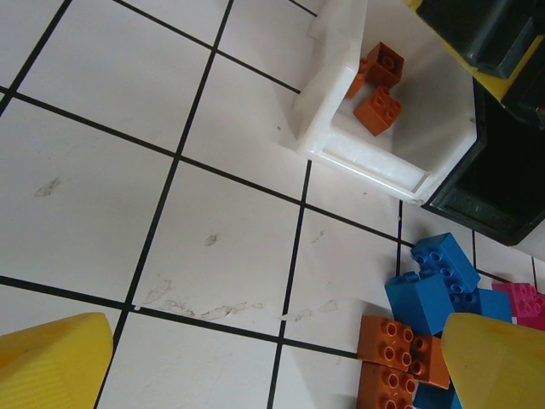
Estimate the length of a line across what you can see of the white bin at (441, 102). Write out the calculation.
Physical size ≈ 14.7 cm
Edge pixels: (312, 60), (476, 133)
Size in pixels = sqrt((476 - 312)^2 + (133 - 60)^2) = 180 px
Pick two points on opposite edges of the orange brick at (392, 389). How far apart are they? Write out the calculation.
Physical size ≈ 3.5 cm
Edge pixels: (360, 385), (413, 393)
Size in pixels = sqrt((413 - 360)^2 + (393 - 385)^2) = 54 px
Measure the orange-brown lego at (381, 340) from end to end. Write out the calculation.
Physical size ≈ 3.6 cm
Edge pixels: (360, 335), (410, 348)
Size in pixels = sqrt((410 - 360)^2 + (348 - 335)^2) = 52 px
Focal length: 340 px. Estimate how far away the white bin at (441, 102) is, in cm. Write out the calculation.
Distance from the camera = focal length * physical size / size in pixels = 340 * 14.7 / 180 = 27.8 cm
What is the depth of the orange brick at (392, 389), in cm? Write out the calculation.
Distance from the camera = focal length * physical size / size in pixels = 340 * 3.5 / 54 = 22.0 cm
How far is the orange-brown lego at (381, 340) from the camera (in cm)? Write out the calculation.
Distance from the camera = focal length * physical size / size in pixels = 340 * 3.6 / 52 = 23.5 cm
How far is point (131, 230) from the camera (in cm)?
20.2
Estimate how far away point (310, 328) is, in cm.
23.6
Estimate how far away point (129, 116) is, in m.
0.221
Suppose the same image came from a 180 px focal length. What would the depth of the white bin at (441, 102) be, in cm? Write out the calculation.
Distance from the camera = focal length * physical size / size in pixels = 180 * 14.7 / 180 = 14.7 cm
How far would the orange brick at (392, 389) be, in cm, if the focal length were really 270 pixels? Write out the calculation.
Distance from the camera = focal length * physical size / size in pixels = 270 * 3.5 / 54 = 17.5 cm
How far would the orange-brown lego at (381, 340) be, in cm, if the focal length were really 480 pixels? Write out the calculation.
Distance from the camera = focal length * physical size / size in pixels = 480 * 3.6 / 52 = 33.2 cm
